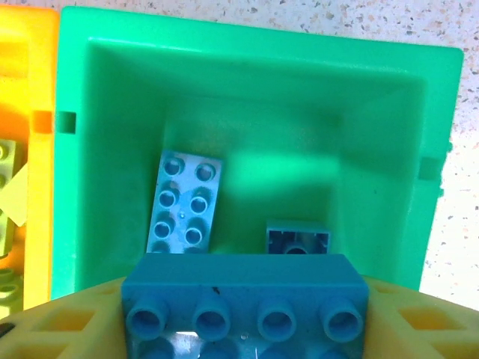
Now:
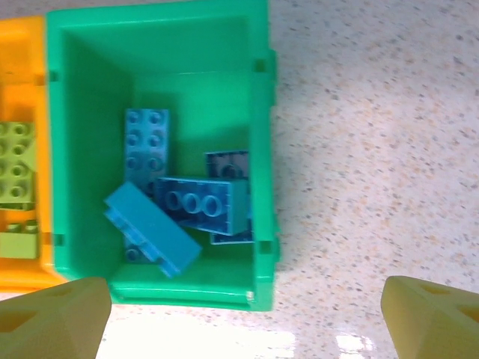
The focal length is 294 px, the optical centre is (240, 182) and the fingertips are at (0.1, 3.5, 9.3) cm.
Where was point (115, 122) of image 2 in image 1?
[141, 165]
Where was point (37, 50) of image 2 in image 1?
[41, 68]
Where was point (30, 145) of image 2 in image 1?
[8, 177]
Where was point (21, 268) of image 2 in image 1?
out of view
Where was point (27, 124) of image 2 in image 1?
[4, 144]
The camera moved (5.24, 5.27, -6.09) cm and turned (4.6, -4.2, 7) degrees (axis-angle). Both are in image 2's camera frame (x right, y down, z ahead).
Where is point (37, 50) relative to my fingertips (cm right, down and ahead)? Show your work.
Match in image 1: (41, 68)
Lens distortion: small
With the camera's turn undone = (41, 68) rotated by (-4.6, 4.2, -7) degrees = (65, 121)
Parallax in y = 121 - 50 = 71 px
Pixels from centre = 121 - 182 = -61 px
Depth = (focal length × move down - pixels from centre × move ahead) / parallax = (294 × 5.27 - (-61) × (-6.09)) / 71 = (1549.38 - 371.49) / 71 = 1177.89 / 71 = 16.6 cm
Right of the camera ≈ -11.7 cm
Down from the camera ≈ -7.6 cm
Offset = (right, down, depth) - fingertips = (-11.7, -7.6, 16.6) - (0.1, 3.5, 9.3) = (-11.8, -11.1, 7.3) cm
Between the fingers? no
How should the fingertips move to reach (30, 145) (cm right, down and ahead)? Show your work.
Match in image 1: (8, 177)
Lens distortion: small
With the camera's turn undone = (8, 177) rotated by (-4.6, 4.2, -7) degrees = (42, 226)
Parallax in y = 226 - 145 = 81 px
Pixels from centre = 226 - 182 = 44 px
Depth = (focal length × move down - pixels from centre × move ahead) / parallax = (294 × 5.27 - 44 × (-6.09)) / 81 = (1549.38 - (-267.96)) / 81 = 1817.34 / 81 = 22.4 cm
Right of the camera ≈ -16.2 cm
Down from the camera ≈ -2.9 cm
Offset = (right, down, depth) - fingertips = (-16.2, -2.9, 22.4) - (0.1, 3.5, 9.3) = (-16.3, -6.4, 13.1) cm
Between the fingers? no
